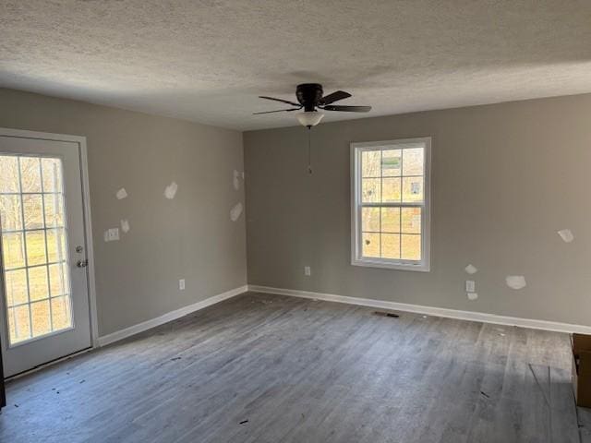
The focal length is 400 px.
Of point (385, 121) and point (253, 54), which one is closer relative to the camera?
point (253, 54)

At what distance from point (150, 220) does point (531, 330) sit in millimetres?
4317

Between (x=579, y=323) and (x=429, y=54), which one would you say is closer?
(x=429, y=54)

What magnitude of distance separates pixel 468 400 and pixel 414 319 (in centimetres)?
176

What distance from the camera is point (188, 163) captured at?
16.6 feet

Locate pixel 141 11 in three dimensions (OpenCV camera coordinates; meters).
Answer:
(-0.73, -1.00, 1.90)

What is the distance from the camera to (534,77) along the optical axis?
128 inches

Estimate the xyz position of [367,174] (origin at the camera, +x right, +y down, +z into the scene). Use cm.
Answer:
(93, -60, 516)

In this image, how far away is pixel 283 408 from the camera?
285 cm

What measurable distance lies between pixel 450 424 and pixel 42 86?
3.93m

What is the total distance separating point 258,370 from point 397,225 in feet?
8.34

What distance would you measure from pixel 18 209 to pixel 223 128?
284 cm

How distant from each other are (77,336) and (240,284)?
8.29 ft

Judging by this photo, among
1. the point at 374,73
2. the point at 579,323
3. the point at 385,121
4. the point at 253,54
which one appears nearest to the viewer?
the point at 253,54

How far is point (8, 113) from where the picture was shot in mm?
3299

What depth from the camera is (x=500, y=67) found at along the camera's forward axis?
2.96m

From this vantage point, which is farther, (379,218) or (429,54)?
(379,218)

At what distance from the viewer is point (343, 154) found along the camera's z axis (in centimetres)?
522

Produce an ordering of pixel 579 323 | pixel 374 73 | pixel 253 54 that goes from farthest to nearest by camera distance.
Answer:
1. pixel 579 323
2. pixel 374 73
3. pixel 253 54

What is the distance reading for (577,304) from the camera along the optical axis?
409cm

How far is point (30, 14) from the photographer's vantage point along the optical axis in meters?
1.91

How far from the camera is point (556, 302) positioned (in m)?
4.18

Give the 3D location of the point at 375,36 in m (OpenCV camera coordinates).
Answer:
(0.45, -1.05, 2.28)
